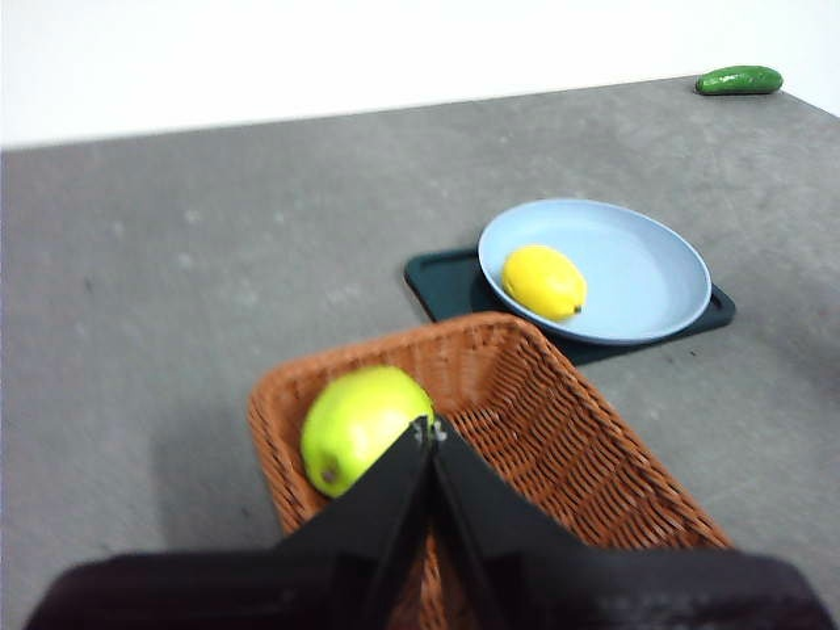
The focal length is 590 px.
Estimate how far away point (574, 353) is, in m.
0.475
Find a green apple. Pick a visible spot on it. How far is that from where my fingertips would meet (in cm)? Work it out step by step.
Where the fingertips would meet: at (429, 436), depth ≈ 13.3 cm
Green apple: at (369, 406), depth ≈ 31.3 cm
Ahead = object depth - fingertip depth = 31.3 - 13.3 = 18.0 cm
Right of the fingertips ≈ -3.2 cm
Down from the fingertips ≈ 2.1 cm
Straight-line distance = √(ahead² + right² + down²) = √(18.0² + (-3.2)² + 2.1²) = 18.4 cm
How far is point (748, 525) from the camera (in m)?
0.378
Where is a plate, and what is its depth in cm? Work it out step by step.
Pixel: (649, 282)
Opposite edges: (479, 243), (708, 300)
Size in the image = √((708 - 479)² + (300 - 243)²) = 236 px
True size ≈ 19.9 cm
Distance from the camera = focal length × true size / size in the image = 590 × 19.9 / 236 = 49.8 cm
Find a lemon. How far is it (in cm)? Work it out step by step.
Pixel: (541, 278)
Opposite edges: (506, 258), (583, 304)
Size in the image = √((583 - 506)² + (304 - 258)²) = 90 px
True size ≈ 7.1 cm
Distance from the camera = focal length × true size / size in the image = 590 × 7.1 / 90 = 46.5 cm
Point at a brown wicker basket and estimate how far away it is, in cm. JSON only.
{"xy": [488, 368], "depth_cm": 41.8}
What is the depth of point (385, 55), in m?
0.762
